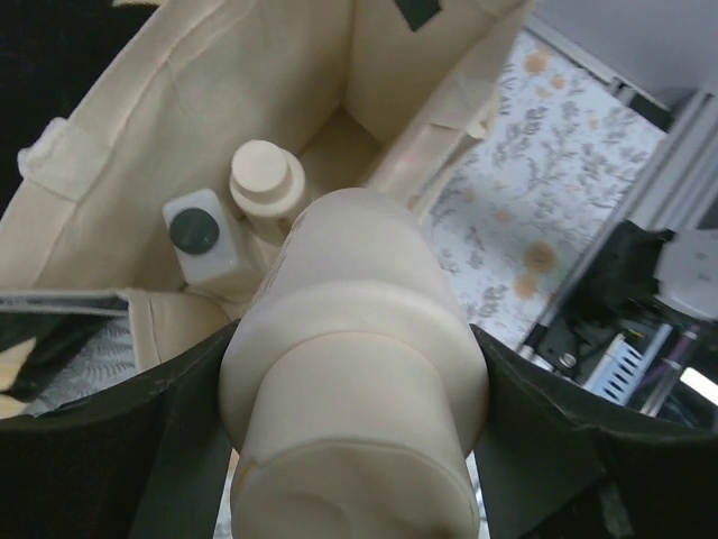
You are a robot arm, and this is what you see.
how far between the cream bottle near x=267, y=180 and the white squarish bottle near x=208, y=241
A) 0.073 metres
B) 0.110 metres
A
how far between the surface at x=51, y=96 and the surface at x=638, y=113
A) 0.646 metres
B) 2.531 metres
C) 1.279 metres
A
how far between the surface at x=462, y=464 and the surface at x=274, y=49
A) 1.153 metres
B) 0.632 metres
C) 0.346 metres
C
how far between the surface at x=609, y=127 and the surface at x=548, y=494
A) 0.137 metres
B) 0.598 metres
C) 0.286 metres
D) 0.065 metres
B
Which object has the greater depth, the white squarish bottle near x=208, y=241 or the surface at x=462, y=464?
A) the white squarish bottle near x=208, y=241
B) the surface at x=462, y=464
A
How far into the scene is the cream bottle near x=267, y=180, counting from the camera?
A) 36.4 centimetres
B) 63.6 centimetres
A
